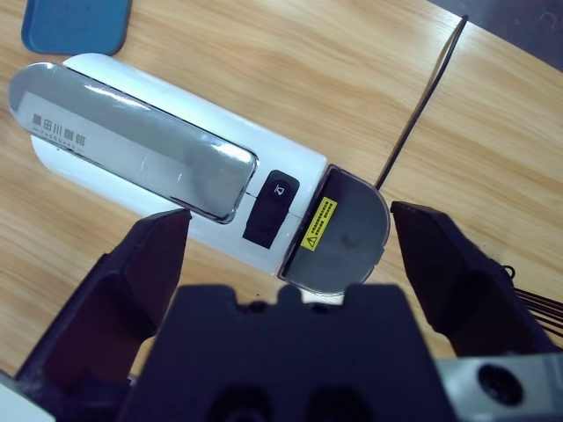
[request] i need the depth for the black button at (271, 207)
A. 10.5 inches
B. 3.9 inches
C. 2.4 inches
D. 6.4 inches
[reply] D.
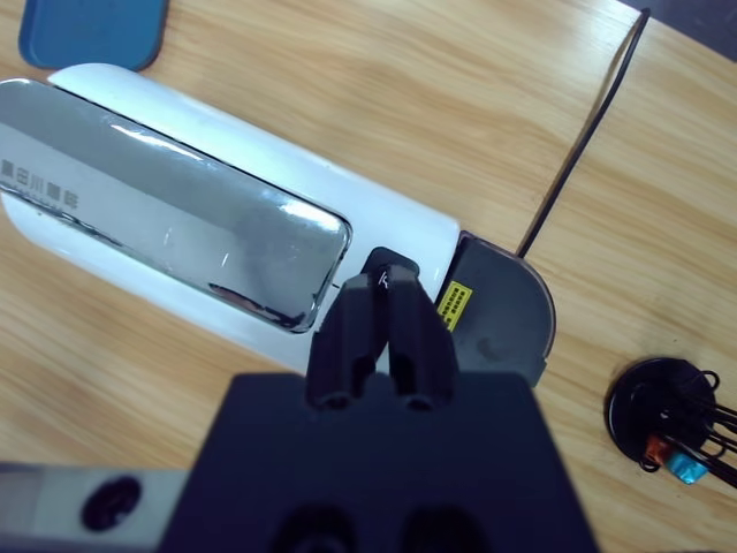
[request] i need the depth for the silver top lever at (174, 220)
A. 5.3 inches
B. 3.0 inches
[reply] A.
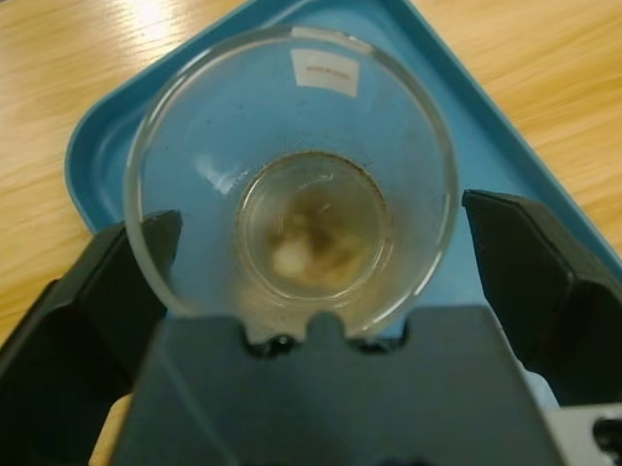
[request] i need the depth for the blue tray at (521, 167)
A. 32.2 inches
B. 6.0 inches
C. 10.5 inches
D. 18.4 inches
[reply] B.
